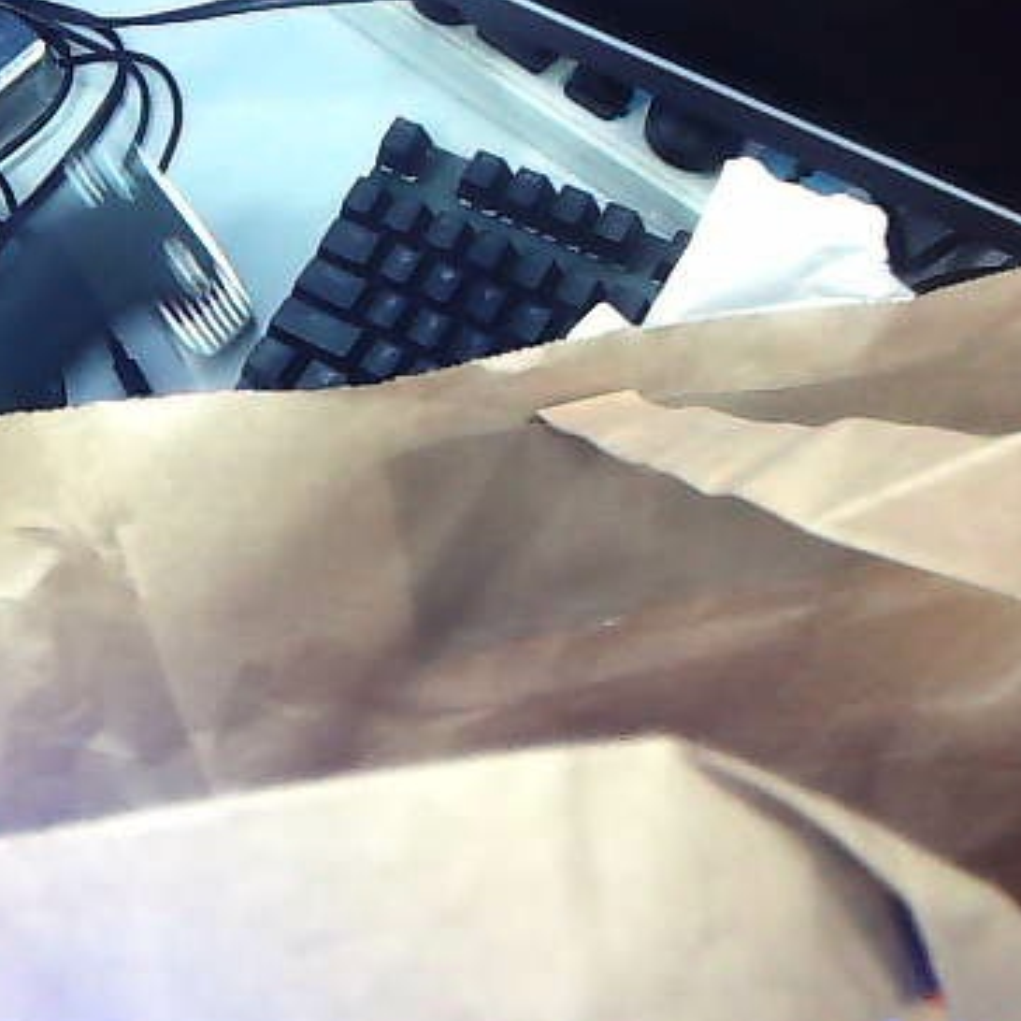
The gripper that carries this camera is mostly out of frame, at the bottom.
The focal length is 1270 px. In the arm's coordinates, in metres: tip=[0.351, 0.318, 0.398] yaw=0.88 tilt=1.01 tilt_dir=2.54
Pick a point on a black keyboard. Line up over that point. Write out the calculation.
Black keyboard: at (455, 256)
Where the gripper would land: (224, 971)
Offset right in the image ≈ 0.003 m
Offset up in the image ≈ 0.293 m
Image right, in the arm's axes = (cos(yaw), sin(yaw)) = (cos(0.88), sin(0.88)) = (0.637, 0.771)
Image up, in the arm's axes = (-sin(yaw), cos(yaw)) = (-0.771, 0.637)
Move = offset right · image right + offset up · image up = 0.003 · (0.637, 0.771) + 0.293 · (-0.771, 0.637) = (-0.224, 0.189) m
New position = tip + move = (0.351, 0.318) + (-0.224, 0.189) = (0.127, 0.507) m
Distance to move = √((-0.224)² + 0.189²) = 0.293 m
Lined up to begin with (within 0.02 m)? 0.293 ≥ 0.02, so no
